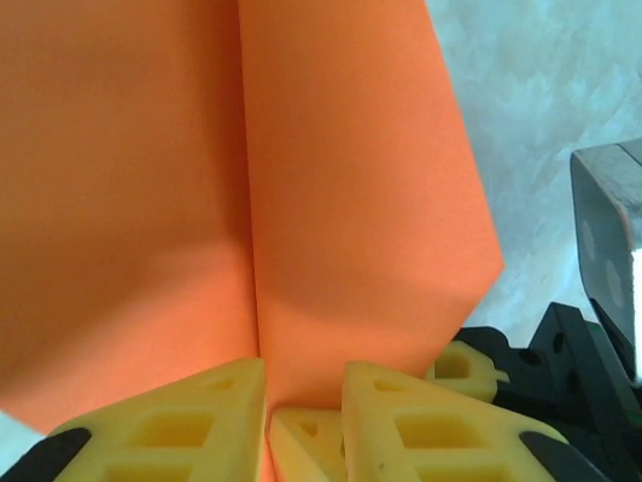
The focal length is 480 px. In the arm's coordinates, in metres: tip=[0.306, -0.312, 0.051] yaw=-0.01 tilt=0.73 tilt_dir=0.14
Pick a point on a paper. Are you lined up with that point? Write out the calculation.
Paper: at (139, 157)
Spot straight below the gripper: (224, 319)
Error right in the picture: about -0.015 m
Error up in the picture: about 0.042 m
Picture right, in the arm's axes = (cos(yaw), sin(yaw)) = (cos(-0.01), sin(-0.01)) = (1.000, -0.010)
Picture up, in the arm's axes = (-sin(yaw), cos(yaw)) = (0.010, 1.000)
Move = error right * picture right + error up * picture up = -0.015 * (1.000, -0.010) + 0.042 * (0.010, 1.000) = (-0.015, 0.042) m
Target = tip + move = (0.306, -0.312) + (-0.015, 0.042) = (0.291, -0.270) m
Distance to move = sqrt((-0.015)^2 + 0.042^2) = 0.045 m
Lined up (within 0.02 m)? 0.045 >= 0.02, so no
